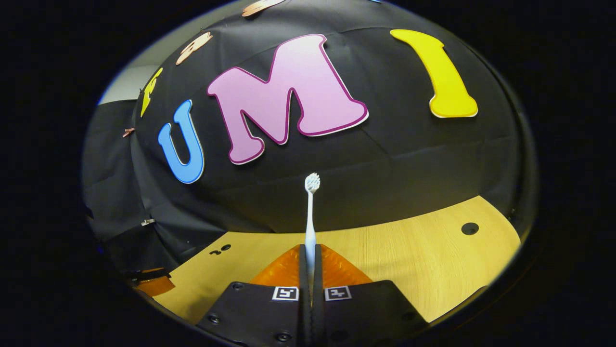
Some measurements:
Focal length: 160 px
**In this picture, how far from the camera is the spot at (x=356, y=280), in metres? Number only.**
0.07

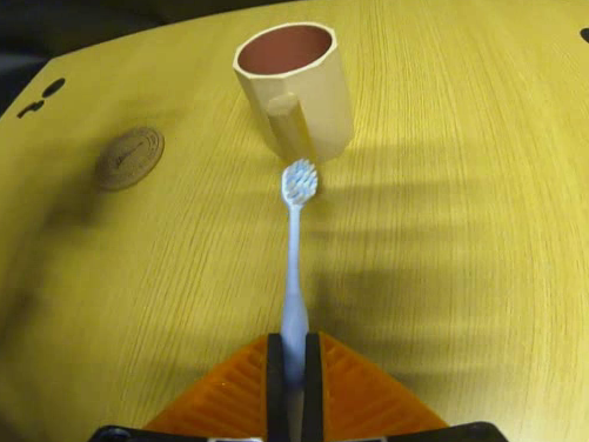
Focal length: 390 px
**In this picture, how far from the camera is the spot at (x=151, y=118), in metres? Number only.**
0.40

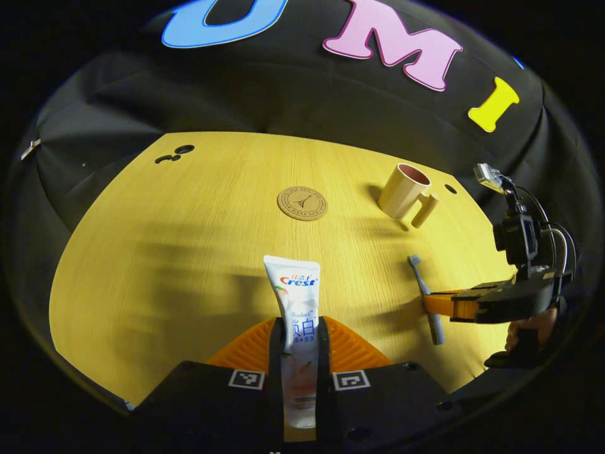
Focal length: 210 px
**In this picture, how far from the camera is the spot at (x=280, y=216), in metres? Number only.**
0.33

